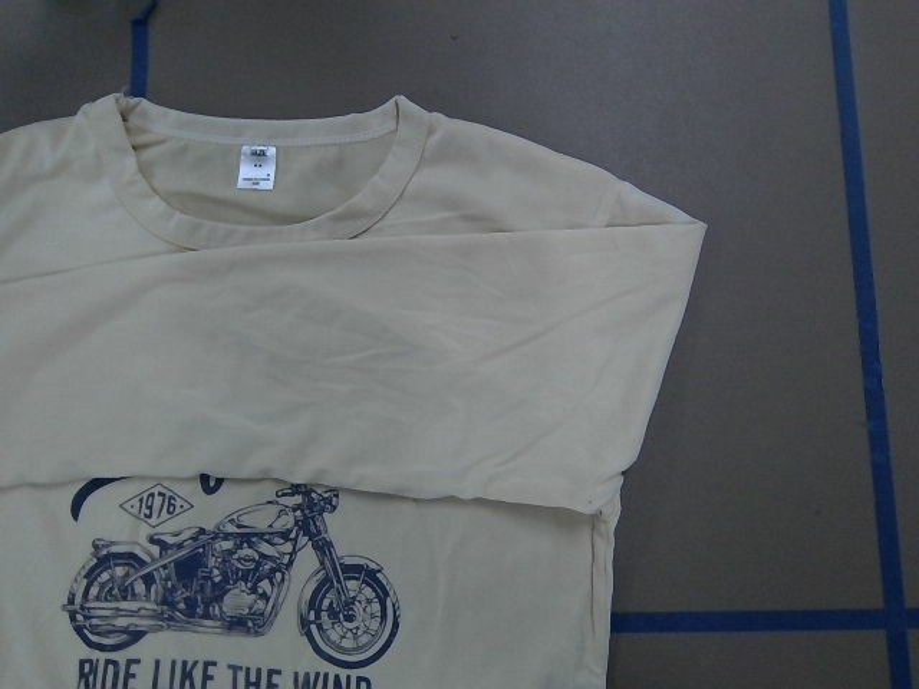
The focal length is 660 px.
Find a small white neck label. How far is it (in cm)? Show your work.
Pixel: (256, 158)
Opposite edges: (255, 188), (259, 145)
Span in pixels = √((259 - 255)² + (188 - 145)²) = 43 px
Physical span ≈ 2.5 cm
Depth = focal length · physical span / span in pixels = 660 · 2.5 / 43 = 38.4 cm
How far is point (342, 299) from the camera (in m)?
0.36
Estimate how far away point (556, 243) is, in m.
0.36
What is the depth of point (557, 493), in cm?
32.8
